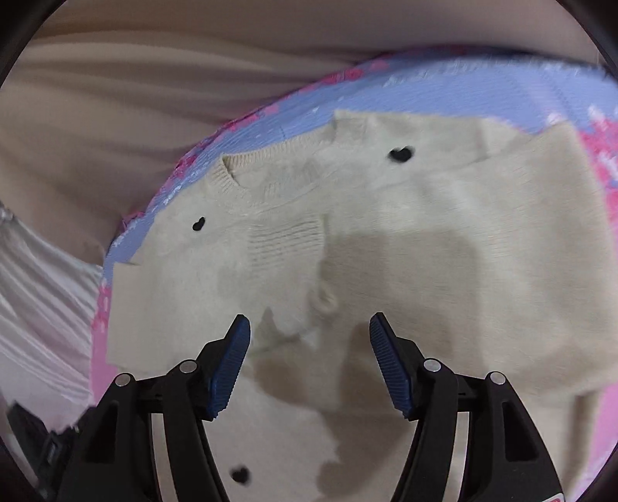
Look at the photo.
[request] Depth to the surface at (493, 227), please.
[reply] Approximately 11.5 centimetres
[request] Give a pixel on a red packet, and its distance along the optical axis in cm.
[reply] I'd need a view that shows the red packet, and this one doesn't.
[request] How far is it from the surface at (467, 263) over to the surface at (462, 170)?
[reply] Approximately 6.9 centimetres
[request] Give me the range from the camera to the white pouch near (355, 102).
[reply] This photo doesn't show any white pouch.
